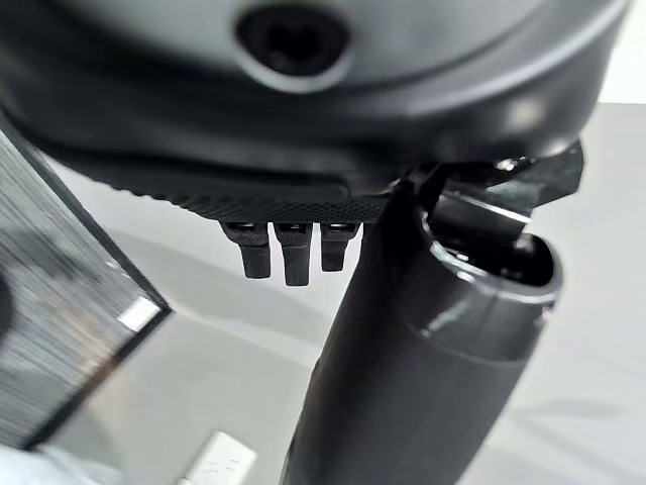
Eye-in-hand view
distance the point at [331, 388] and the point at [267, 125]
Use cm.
approx 6.2 centimetres
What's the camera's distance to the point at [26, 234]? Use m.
That's 0.692 metres.
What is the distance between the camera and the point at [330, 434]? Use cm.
7.6 centimetres or so.
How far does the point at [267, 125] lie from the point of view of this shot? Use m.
It's about 0.054 metres away.
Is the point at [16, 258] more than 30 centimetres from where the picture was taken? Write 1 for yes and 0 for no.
1
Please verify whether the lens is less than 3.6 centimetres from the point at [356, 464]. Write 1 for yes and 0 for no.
0
